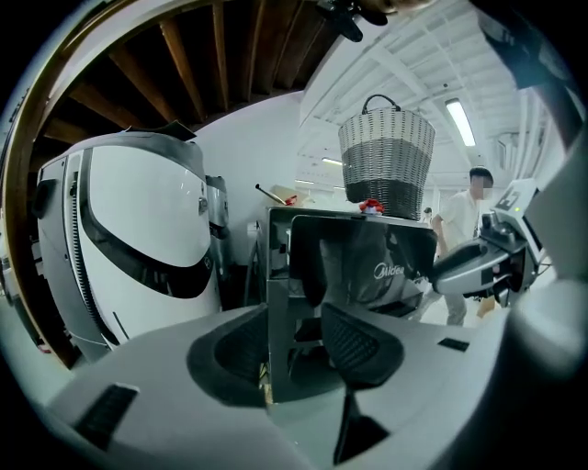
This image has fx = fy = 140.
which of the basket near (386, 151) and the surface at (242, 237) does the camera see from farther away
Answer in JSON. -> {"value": "surface at (242, 237)"}
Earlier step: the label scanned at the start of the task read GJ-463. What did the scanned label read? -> It read GJ-463.
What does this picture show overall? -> A fisheye view of a bright indoor space with a two-tone wicker basket on top of a dark-fronted Midea appliance, a large white and black machine on the left, and a person in light clothing in the background.
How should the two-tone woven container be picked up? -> Grasp it by the handle arching over its top and lift it straight up, keeping it level.
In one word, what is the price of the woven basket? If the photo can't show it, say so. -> Unknown
